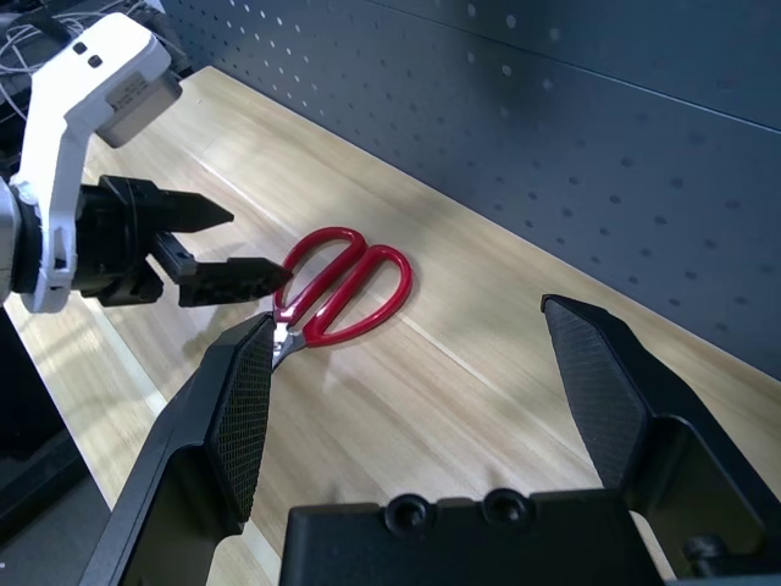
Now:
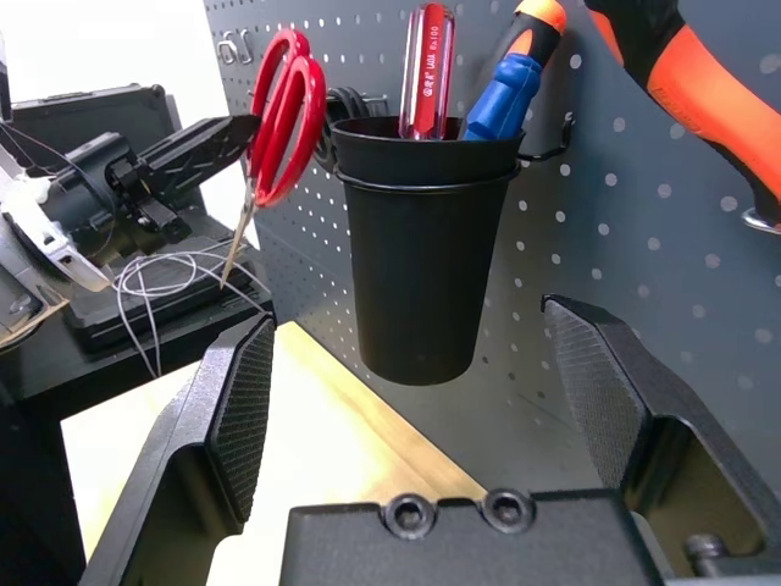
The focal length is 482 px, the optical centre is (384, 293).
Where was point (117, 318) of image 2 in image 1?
[5, 103]
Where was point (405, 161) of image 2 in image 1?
out of view
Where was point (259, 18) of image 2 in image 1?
out of view
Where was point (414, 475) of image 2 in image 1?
[367, 196]
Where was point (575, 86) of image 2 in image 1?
out of view
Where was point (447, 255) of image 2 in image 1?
out of view
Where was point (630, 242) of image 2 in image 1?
out of view
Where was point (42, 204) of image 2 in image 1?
out of view
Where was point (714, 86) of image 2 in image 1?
out of view
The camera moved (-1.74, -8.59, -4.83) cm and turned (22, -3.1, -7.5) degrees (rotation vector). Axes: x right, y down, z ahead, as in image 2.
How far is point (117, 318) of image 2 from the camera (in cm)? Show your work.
Same point in image 1: (5, 103)
Lens distortion: small
Without the rotation = (5, 103) rotated by (-22, 3.1, 7.5) degrees = (88, 260)
Parallax in y = 260 - 318 = -58 px
Pixels from centre = 260 - 293 = -33 px
Depth = (focal length * move down - pixels from centre * move ahead) / parallax = (482 * (-8.59) - (-33) * (-4.83)) / (-58) = (-4140.38 - 159.39) / (-58) = -4299.77 / (-58) = 74.1 cm
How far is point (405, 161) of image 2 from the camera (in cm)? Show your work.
Same point in image 1: out of view, so can't triangulate
Estimated depth ~ 16.9 cm
